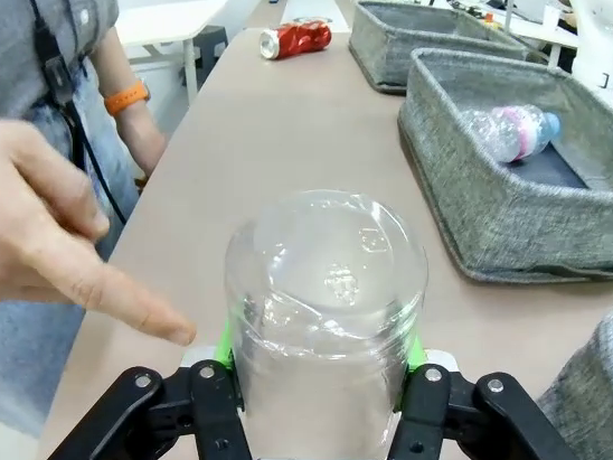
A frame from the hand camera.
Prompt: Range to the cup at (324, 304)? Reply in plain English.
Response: From where the picture was taken, the cup at (324, 304) is about 102 millimetres away.

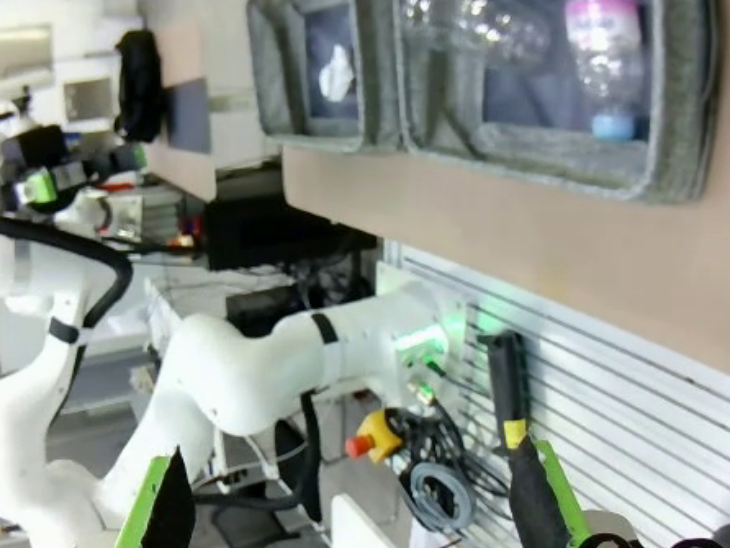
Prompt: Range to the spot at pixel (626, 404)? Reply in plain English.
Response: From where the picture was taken, the spot at pixel (626, 404) is about 645 millimetres away.

